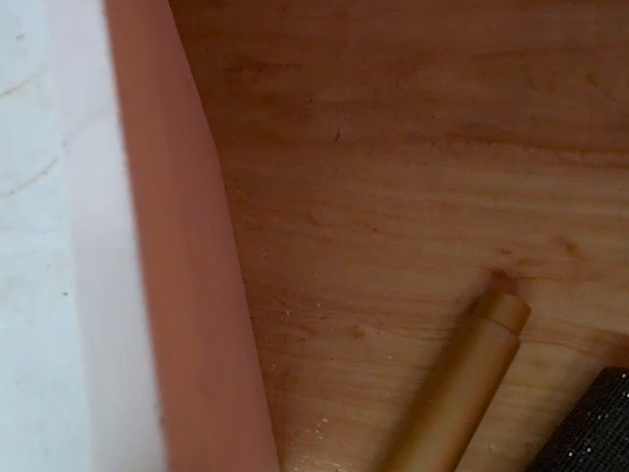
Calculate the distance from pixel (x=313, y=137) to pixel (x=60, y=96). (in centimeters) 30.5 centimeters.
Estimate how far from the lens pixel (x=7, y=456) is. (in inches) 4.0 inches.
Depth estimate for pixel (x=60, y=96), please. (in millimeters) 88 millimeters.
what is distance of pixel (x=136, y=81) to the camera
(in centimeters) 10.1 centimeters.
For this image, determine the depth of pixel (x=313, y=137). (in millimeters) 386 millimeters.
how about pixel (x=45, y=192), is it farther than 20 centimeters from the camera No.
